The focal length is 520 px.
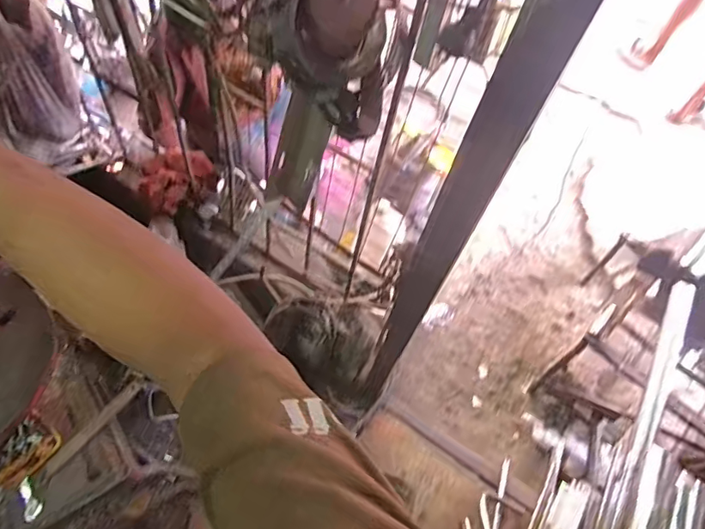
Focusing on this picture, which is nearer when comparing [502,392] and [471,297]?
[502,392]

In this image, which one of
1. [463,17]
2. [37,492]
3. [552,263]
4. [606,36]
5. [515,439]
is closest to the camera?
[463,17]

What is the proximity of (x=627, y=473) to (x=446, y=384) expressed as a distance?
815 millimetres

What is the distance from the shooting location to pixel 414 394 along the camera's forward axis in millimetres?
1636

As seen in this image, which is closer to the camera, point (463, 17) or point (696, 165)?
point (463, 17)

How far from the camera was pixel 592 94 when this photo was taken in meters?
2.36

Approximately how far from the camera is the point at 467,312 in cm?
185.3

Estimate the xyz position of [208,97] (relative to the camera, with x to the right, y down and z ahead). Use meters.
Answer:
(-0.308, -0.356, 1.082)

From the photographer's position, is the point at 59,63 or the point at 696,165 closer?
the point at 59,63

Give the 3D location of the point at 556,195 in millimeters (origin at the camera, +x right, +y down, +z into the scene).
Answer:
(816, -278, 2153)

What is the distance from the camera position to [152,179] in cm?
116.1

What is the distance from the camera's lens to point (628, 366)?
60.02 inches

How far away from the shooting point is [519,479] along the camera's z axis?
1.61m

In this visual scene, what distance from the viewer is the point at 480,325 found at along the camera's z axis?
6.069ft

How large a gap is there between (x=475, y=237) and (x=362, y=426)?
34.20 inches

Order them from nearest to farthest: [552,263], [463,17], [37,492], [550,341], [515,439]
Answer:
1. [463,17]
2. [37,492]
3. [515,439]
4. [550,341]
5. [552,263]

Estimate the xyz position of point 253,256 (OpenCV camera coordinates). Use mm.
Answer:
(-235, -19, 1209)

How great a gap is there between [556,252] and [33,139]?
69.92 inches

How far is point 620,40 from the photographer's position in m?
2.26

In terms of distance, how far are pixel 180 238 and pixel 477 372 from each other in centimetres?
103.8

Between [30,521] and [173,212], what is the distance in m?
0.69

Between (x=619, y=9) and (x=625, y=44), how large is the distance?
5.49 inches

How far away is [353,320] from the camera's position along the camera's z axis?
1.31 m
